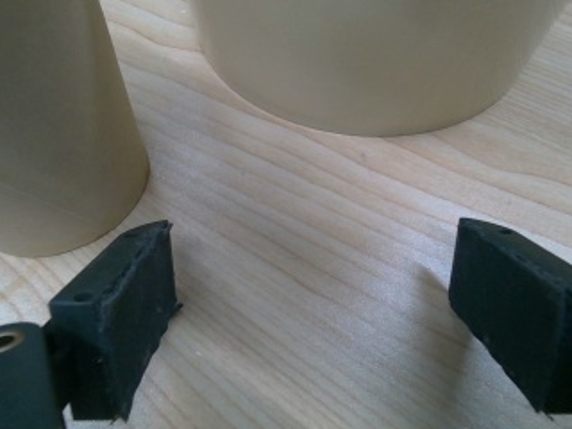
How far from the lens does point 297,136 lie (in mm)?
131

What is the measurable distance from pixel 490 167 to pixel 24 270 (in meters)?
0.143

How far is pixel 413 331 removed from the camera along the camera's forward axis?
0.099 metres

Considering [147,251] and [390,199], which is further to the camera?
[390,199]

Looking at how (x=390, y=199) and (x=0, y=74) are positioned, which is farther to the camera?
(x=390, y=199)

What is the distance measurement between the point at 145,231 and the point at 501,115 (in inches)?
4.90

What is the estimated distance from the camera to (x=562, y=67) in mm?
149

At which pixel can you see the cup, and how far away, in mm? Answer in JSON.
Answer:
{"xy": [9, 126], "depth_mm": 69}

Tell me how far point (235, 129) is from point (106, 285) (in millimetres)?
82

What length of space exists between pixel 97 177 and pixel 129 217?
0.022 metres

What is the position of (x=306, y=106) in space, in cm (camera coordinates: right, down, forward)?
(0.7, -3.5, 12.6)

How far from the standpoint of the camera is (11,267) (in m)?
0.107

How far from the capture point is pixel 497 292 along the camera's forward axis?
2.92 inches

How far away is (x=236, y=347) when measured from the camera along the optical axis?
97 millimetres

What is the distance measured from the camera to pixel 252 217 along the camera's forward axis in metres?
0.115

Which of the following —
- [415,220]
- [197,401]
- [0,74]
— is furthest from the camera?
[415,220]

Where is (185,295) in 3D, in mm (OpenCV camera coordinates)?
(-27, 22, 103)

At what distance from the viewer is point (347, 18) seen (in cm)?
9.7
